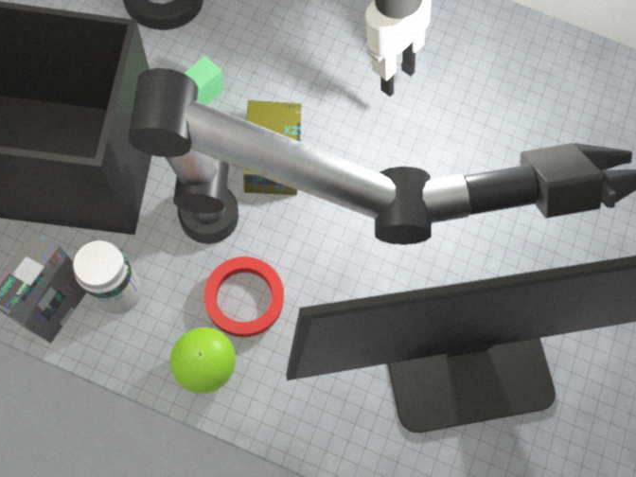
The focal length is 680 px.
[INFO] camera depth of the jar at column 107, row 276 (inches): 32
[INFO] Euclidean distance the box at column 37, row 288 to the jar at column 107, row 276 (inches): 3
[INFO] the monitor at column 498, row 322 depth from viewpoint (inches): 27
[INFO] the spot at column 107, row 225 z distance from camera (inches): 37
